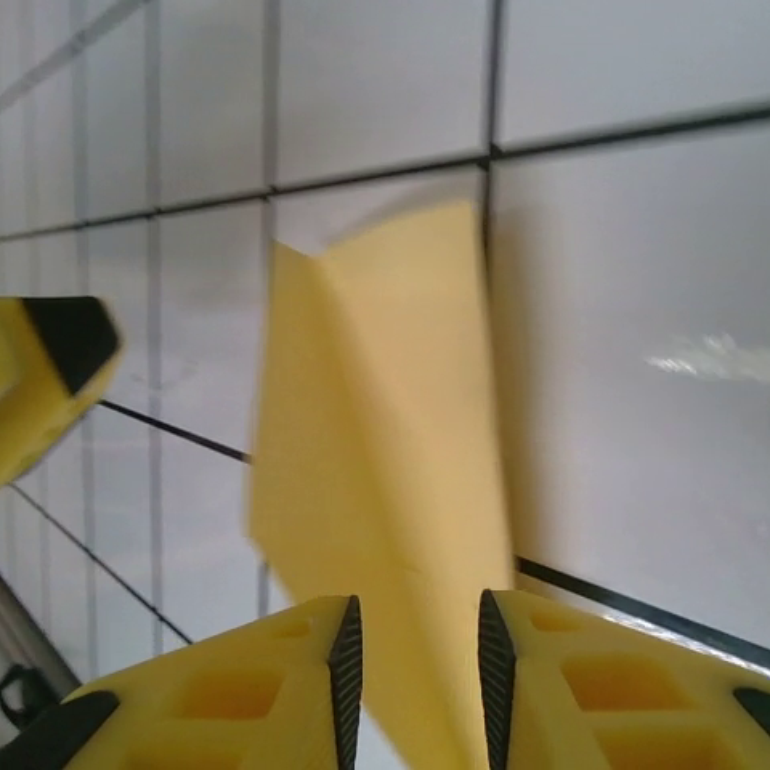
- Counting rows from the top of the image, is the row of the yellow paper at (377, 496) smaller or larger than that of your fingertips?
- Smaller.
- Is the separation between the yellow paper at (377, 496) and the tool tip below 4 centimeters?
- No.
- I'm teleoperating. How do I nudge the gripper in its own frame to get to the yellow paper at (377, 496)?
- 1.1 centimeters to the left, 3.7 centimeters down, 8.3 centimeters forward.
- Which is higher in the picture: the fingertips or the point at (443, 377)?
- The point at (443, 377).
